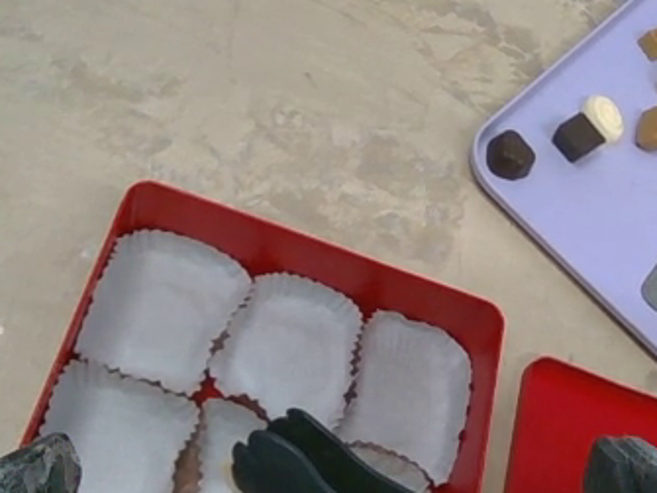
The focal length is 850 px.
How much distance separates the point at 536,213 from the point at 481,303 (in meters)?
0.14

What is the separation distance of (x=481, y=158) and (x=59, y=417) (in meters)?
0.30

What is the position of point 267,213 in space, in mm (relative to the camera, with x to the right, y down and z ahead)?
(-34, -18, 489)

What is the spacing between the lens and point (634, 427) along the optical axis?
19.17 inches

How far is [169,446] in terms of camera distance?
0.40 m

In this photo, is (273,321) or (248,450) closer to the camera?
(248,450)

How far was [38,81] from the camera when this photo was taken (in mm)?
488

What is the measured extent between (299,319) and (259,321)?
0.02 meters

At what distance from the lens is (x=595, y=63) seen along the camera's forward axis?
624mm

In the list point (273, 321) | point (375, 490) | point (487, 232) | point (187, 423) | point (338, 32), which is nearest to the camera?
point (375, 490)

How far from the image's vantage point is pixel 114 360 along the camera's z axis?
40.8 centimetres

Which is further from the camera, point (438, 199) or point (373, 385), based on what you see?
point (438, 199)

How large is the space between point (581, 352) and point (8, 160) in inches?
13.53

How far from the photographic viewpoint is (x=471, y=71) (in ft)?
1.93

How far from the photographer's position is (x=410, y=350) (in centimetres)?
45.2

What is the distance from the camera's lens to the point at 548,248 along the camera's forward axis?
0.53m

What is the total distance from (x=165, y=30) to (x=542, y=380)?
1.015ft

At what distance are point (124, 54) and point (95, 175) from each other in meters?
0.09

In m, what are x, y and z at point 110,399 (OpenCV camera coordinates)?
(-0.101, 0.072, 0.400)

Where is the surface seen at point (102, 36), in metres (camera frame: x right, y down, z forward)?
(-0.131, -0.122, 0.516)

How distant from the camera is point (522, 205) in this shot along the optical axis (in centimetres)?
54.2

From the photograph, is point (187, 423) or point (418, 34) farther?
point (418, 34)

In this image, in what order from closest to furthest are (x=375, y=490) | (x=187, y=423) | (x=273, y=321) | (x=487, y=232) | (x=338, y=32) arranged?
(x=375, y=490) < (x=187, y=423) < (x=273, y=321) < (x=487, y=232) < (x=338, y=32)
